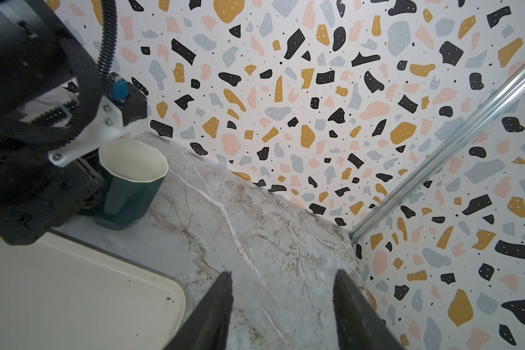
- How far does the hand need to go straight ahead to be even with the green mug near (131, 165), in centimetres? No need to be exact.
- ~22 cm
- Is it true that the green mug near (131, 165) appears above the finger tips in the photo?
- Yes
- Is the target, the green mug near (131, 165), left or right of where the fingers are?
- Left
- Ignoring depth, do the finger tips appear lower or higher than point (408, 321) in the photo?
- Higher
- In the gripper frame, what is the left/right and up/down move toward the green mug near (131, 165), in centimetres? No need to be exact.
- Left 23 cm / down 6 cm
